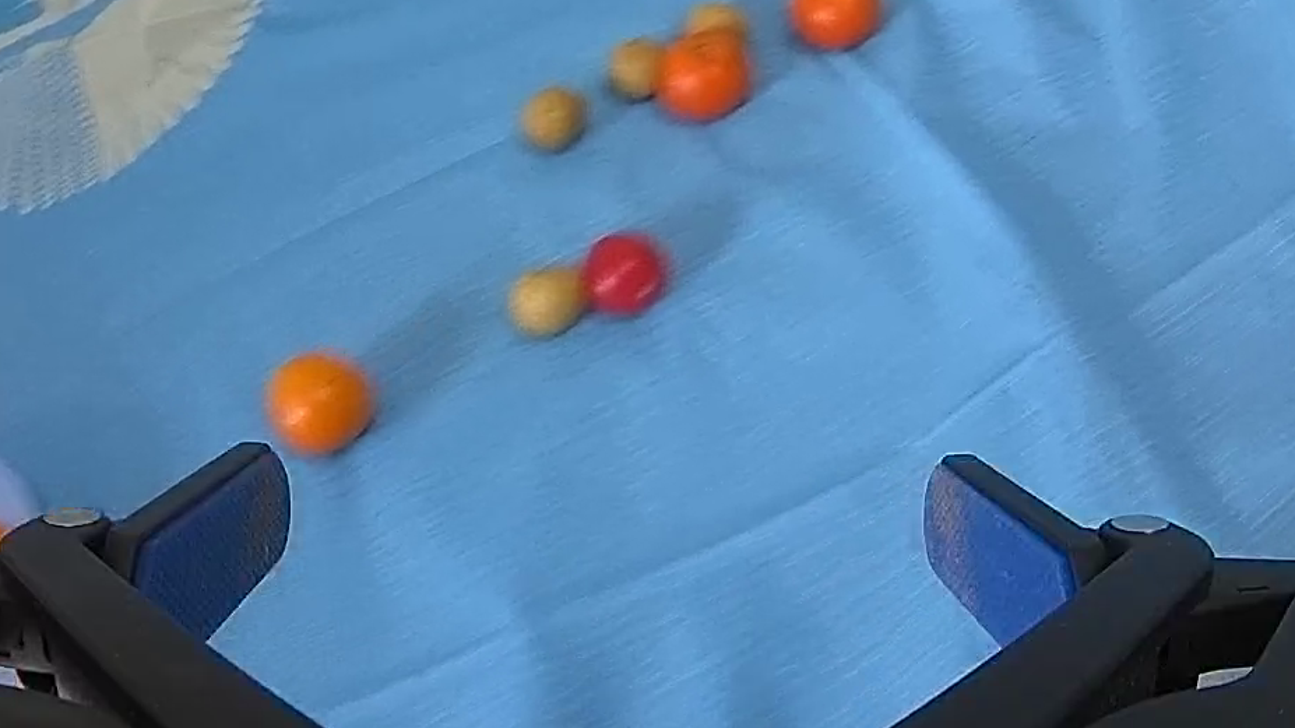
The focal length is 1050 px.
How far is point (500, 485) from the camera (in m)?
0.341
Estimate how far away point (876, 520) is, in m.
0.298
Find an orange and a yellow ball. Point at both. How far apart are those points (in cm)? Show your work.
Orange: at (320, 403), depth ≈ 35.4 cm
Yellow ball: at (545, 295), depth ≈ 36.9 cm
Gap in the image plane ≈ 8.7 cm
Depth gap = 36.9 - 35.4 = 1.5 cm
Straight-line distance = √(gap in the image plane² + depth gap²) = √(8.7² + 1.5²) = 8.8 cm
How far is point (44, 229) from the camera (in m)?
0.492
